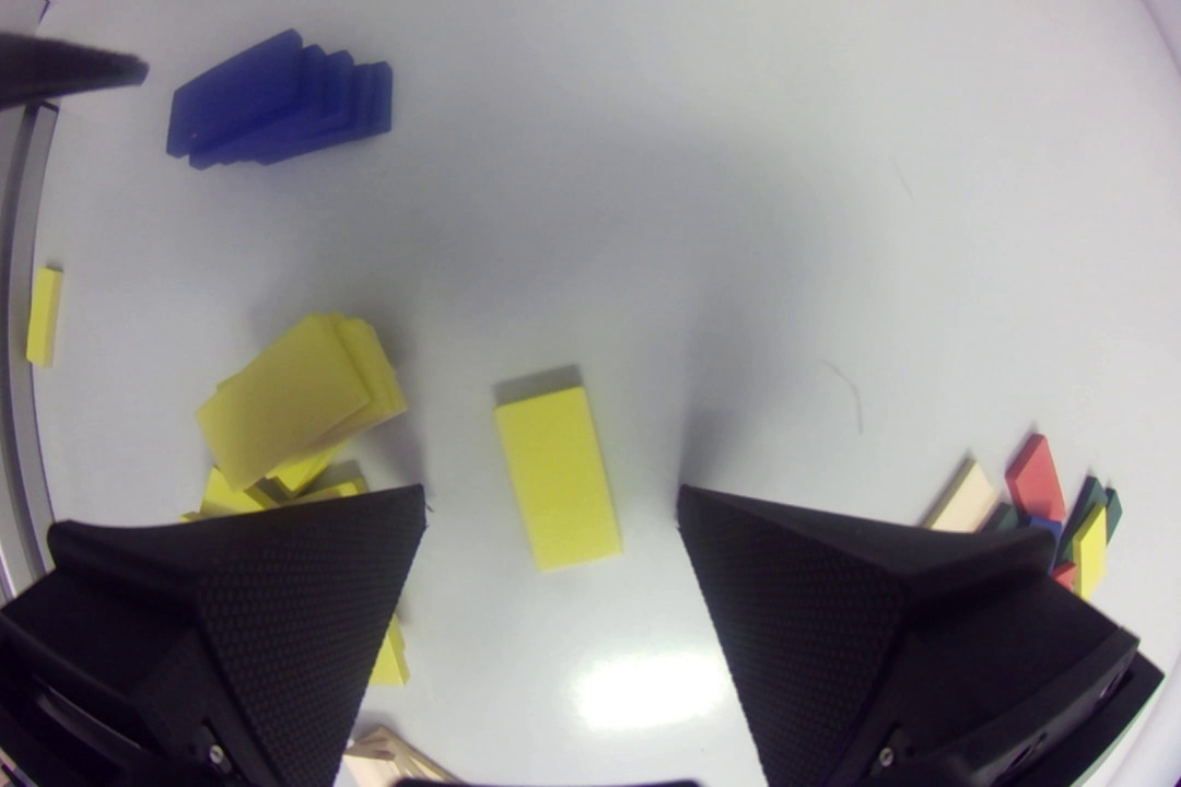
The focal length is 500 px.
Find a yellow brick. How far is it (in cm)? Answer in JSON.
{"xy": [554, 477], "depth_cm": 11.3}
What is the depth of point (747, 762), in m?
0.117
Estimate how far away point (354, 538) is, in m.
0.080
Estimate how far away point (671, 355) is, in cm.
11.5
